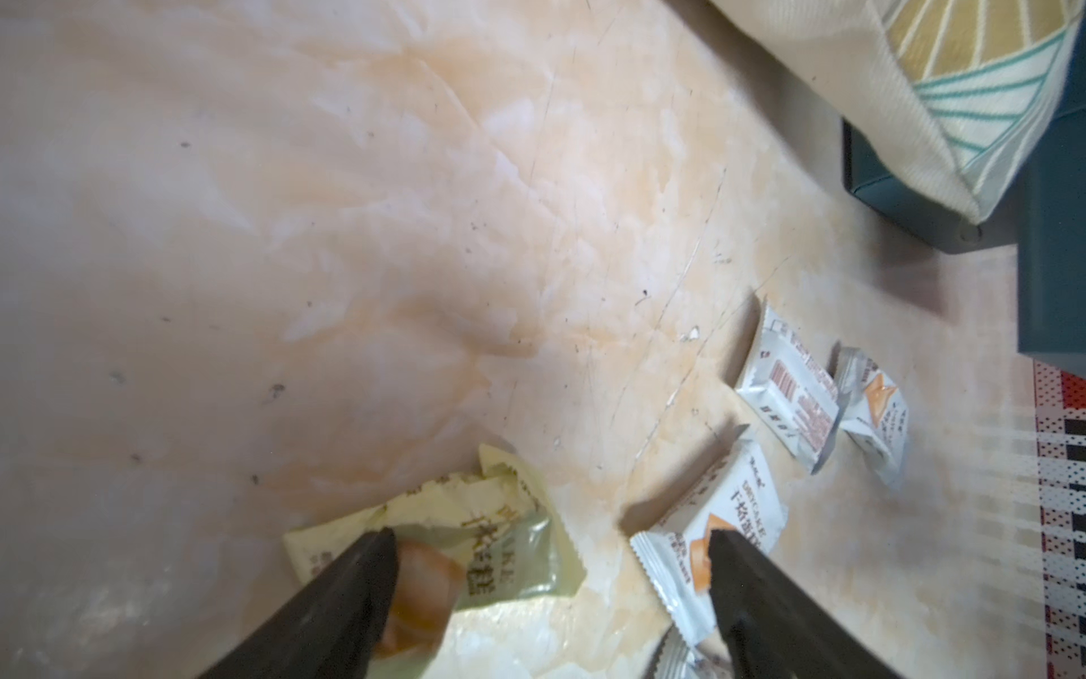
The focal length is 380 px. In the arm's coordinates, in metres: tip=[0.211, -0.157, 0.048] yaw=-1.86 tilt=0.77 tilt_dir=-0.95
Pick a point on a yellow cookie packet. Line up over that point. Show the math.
Yellow cookie packet: pixel (500, 516)
Going straight down, the gripper lands at: (522, 531)
Gap right in the picture: about -0.006 m
Gap up in the picture: about 0.005 m
Picture right, in the arm's axes = (cos(yaw), sin(yaw)) = (cos(-1.86), sin(-1.86)) = (-0.285, -0.958)
Picture up, in the arm's axes = (-sin(yaw), cos(yaw)) = (0.958, -0.285)
Move = gap right * picture right + gap up * picture up = -0.006 * (-0.285, -0.958) + 0.005 * (0.958, -0.285) = (0.006, 0.004) m
Target = tip + move = (0.211, -0.157) + (0.006, 0.004) = (0.217, -0.153) m
Distance to move = sqrt(0.006^2 + 0.004^2) = 0.007 m
Lined up to begin with (within 0.02 m)? 0.007 < 0.02, so yes
